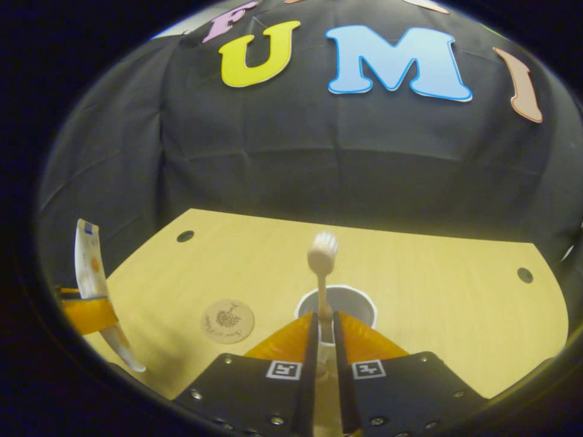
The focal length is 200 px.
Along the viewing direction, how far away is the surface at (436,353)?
approx. 5.6 in
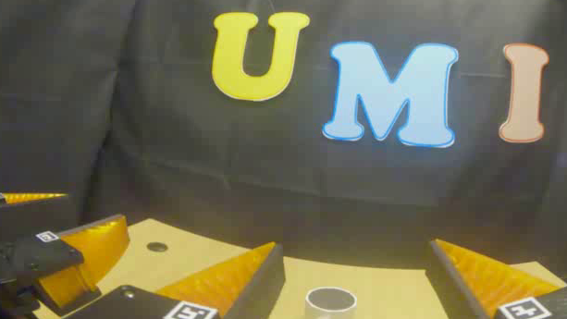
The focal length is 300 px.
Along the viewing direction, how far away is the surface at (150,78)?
approx. 39.5 in
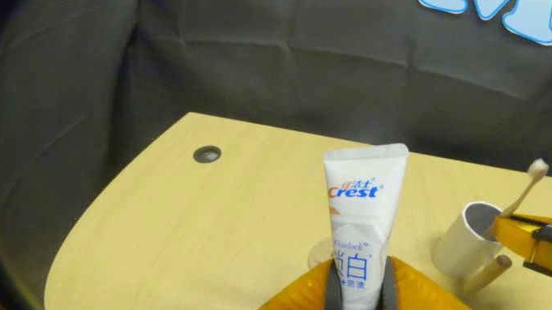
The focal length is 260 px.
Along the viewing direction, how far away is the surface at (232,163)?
approx. 20.5 in
